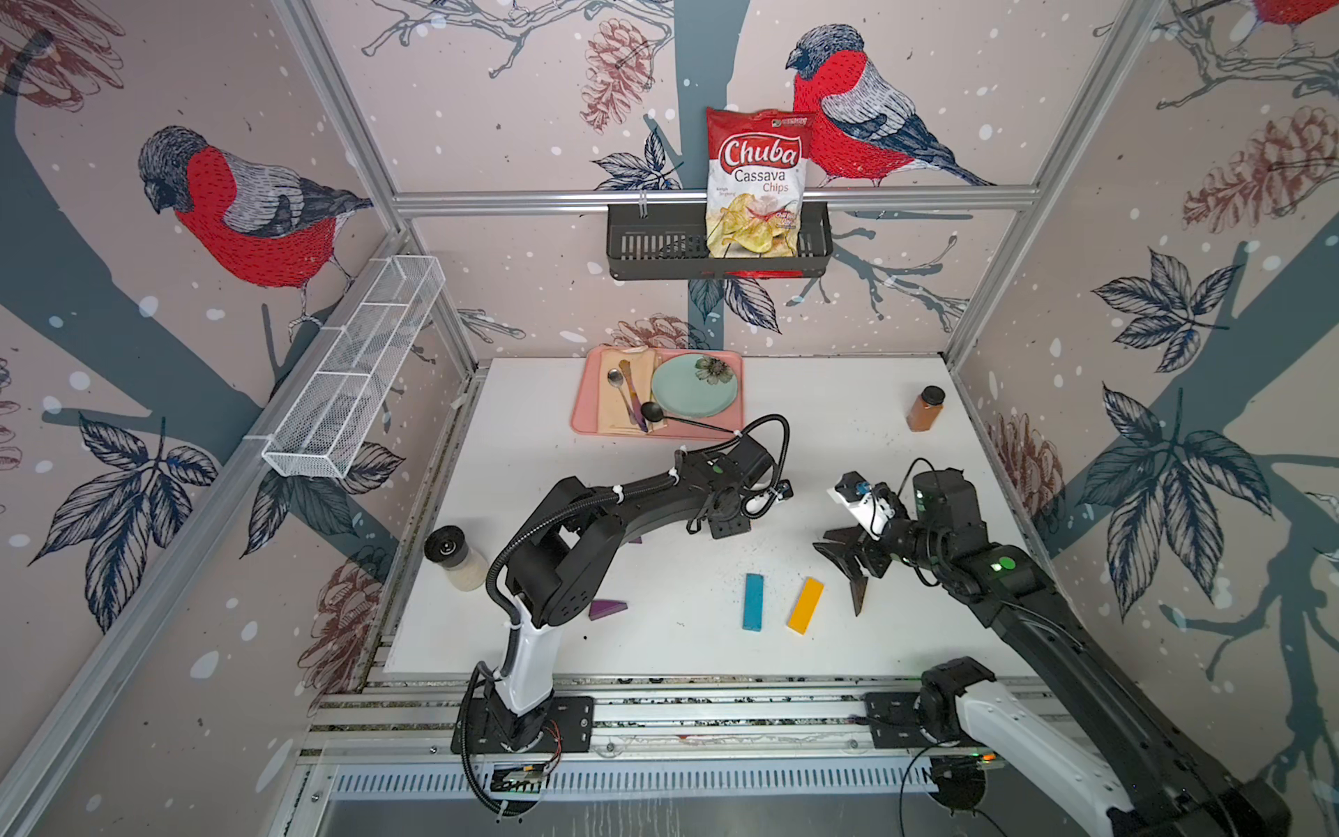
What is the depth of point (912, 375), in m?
1.21
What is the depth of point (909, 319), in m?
1.20
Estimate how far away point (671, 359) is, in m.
1.20
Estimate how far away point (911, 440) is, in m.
1.08
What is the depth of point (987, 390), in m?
1.14
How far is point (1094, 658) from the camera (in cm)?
47.0
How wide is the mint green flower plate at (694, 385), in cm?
19.9
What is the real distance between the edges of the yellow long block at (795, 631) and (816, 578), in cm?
9.6
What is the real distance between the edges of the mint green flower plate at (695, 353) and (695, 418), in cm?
17.9
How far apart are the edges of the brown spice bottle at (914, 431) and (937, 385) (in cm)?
11.0
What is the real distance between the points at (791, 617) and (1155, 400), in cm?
63.3
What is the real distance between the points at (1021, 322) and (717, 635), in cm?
86.2
